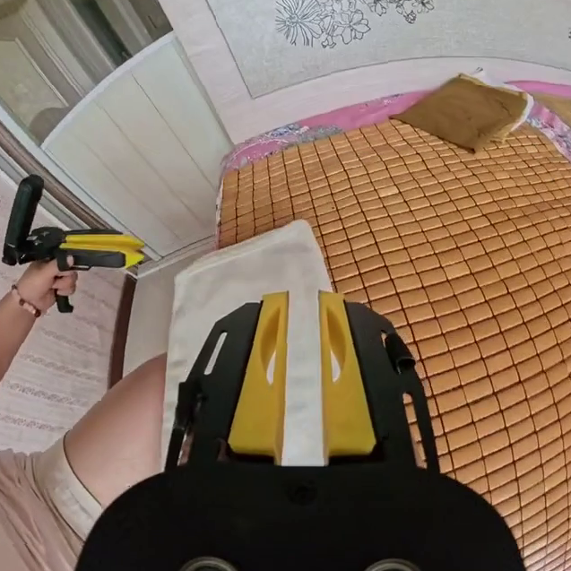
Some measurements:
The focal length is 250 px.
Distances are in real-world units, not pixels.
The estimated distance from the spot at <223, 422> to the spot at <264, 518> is 1.2 in.
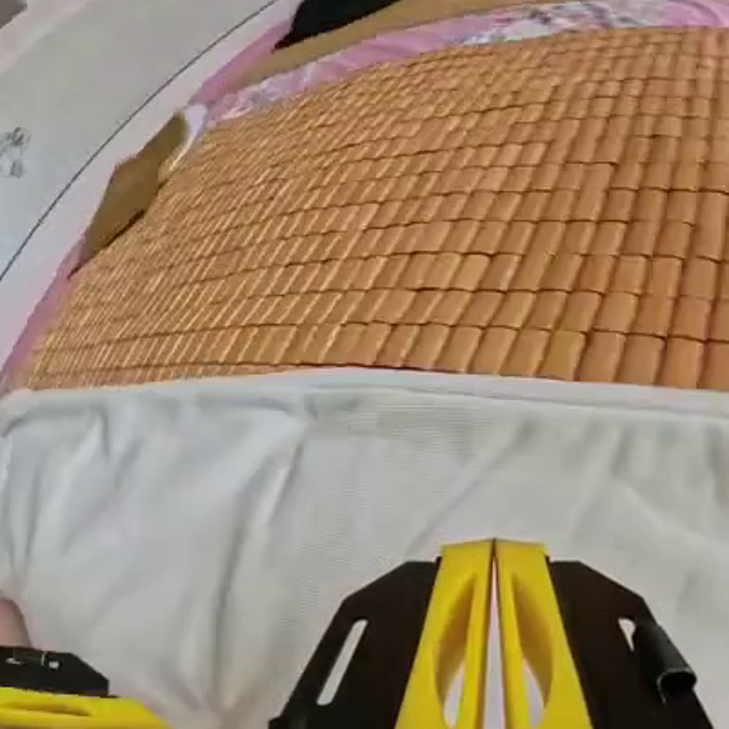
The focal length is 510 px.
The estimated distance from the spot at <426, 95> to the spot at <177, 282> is 15.7 in.
